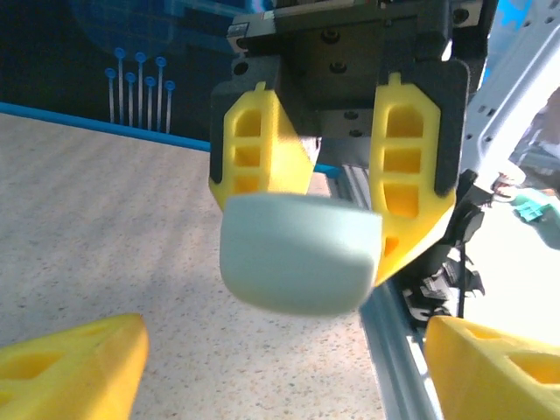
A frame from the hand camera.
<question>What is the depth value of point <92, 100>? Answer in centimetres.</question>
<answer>The camera is 65.5 centimetres from point <92, 100>.</answer>
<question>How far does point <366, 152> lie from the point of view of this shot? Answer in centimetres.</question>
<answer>It's 70.4 centimetres away.</answer>
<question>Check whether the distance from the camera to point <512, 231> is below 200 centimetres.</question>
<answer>yes</answer>
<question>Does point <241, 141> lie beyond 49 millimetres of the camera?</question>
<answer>yes</answer>
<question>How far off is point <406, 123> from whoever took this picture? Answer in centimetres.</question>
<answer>The camera is 10.7 centimetres from point <406, 123>.</answer>
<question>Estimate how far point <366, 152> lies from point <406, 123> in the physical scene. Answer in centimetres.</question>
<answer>My estimate is 62.0 centimetres.</answer>
